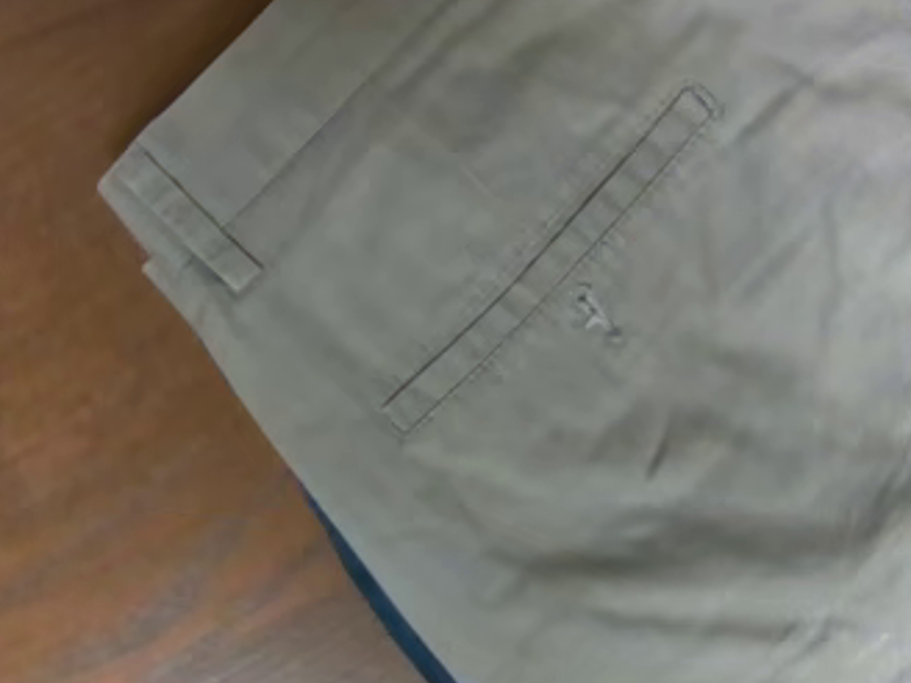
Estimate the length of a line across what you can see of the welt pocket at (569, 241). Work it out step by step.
Physical span: about 13.7 cm
Endpoints: (394, 425), (709, 95)
Span in the image = sqrt((709 - 394)^2 + (425 - 95)^2) = 456 px
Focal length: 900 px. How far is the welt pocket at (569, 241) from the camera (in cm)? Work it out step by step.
Depth = focal length * physical span / span in the image = 900 * 13.7 / 456 = 27.0 cm
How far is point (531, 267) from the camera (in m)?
0.273
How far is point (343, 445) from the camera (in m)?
0.270
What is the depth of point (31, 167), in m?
0.280
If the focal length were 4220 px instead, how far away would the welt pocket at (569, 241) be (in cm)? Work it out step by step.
Depth = focal length * physical span / span in the image = 4220 * 13.7 / 456 = 126.8 cm
